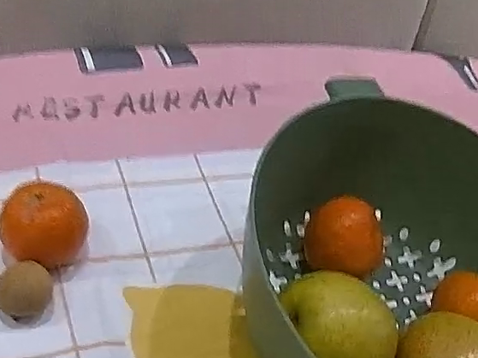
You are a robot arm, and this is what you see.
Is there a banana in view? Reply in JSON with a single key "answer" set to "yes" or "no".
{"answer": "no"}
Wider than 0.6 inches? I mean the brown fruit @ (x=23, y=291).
yep
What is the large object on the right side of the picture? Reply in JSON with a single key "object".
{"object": "colander"}
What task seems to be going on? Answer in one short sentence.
Fruit seems to be being gathered into a green colander.
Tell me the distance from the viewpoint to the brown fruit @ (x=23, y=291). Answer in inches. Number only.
11.2
